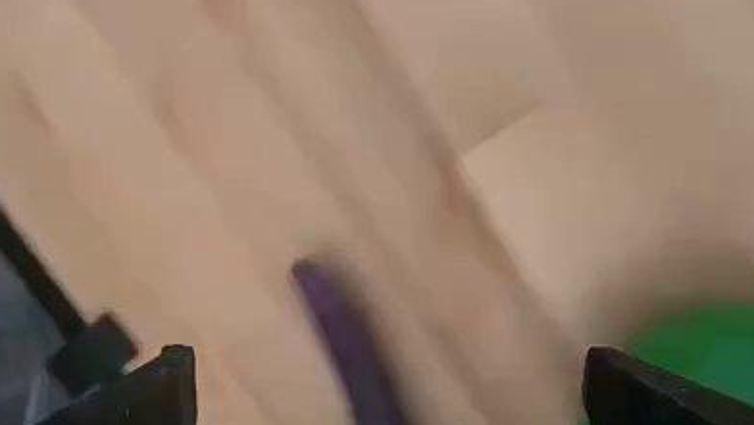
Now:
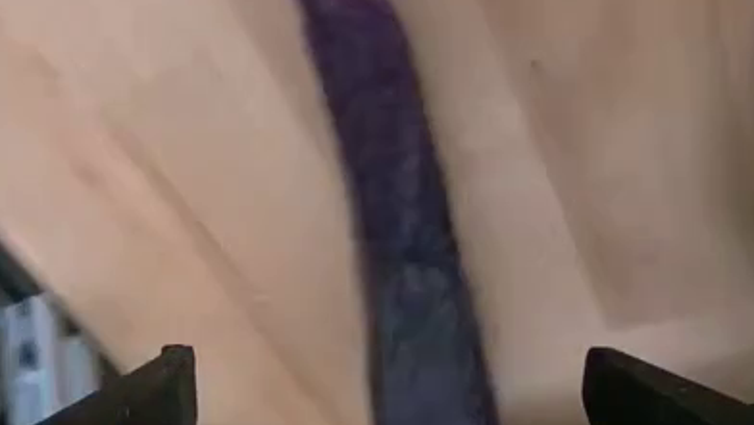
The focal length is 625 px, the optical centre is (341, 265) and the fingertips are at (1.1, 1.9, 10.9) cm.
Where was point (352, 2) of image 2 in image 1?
[336, 307]
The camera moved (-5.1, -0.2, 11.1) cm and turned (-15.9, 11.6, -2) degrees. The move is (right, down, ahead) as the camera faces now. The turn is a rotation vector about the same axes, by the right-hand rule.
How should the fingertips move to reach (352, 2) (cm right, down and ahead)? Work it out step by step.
Match in image 1: (336, 307)
Lens distortion: small
Corrected for the turn = (336, 307) rotated by (15.9, -11.6, 2) degrees = (207, 127)
Disparity in x = 207 − 352 = -145 px
Pixels from centre = 207 − 341 = -134 px
Depth = (focal length × move right − pixels from centre × move ahead) ÷ disparity = (625 × (-5.1) − (-134) × 11.1) ÷ (-145) = (-3187.5 − (-1487.4)) ÷ (-145) = -1700.1 ÷ (-145) = 11.7 cm
Right of the camera = (x − centre x) × depth ÷ focal length = (352 − 341) × 11.7 ÷ 625 = 0.2 cm
Down from the camera = (y − centre y) × depth ÷ focal length = (2 − 265) × 11.7 ÷ 625 = -4.9 cm
From the fingertips = (right, down, depth) − fingertips = (0.2, -4.9, 11.7) − (1.1, 1.9, 10.9) = (-0.9, -6.8, 0.8) cm
Would the fingertips close on that exact spot? no
